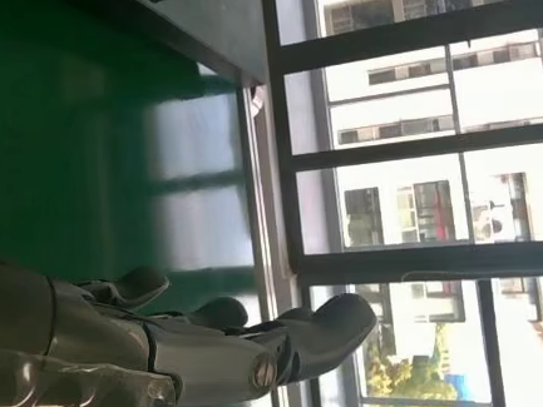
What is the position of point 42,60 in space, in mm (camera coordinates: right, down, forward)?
(-178, -111, 399)

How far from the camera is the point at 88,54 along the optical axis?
45.4 cm

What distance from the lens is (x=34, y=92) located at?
390 millimetres

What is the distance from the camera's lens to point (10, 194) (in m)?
0.363

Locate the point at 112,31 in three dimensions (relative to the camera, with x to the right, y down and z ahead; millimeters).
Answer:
(-149, -161, 487)

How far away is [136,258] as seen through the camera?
49.9 centimetres

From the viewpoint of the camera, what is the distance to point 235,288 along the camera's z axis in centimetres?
69.5

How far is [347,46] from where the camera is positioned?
2.563 metres

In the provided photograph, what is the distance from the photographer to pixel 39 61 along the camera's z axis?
396 millimetres

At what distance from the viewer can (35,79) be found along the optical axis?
39.2cm

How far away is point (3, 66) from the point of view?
36.3 cm
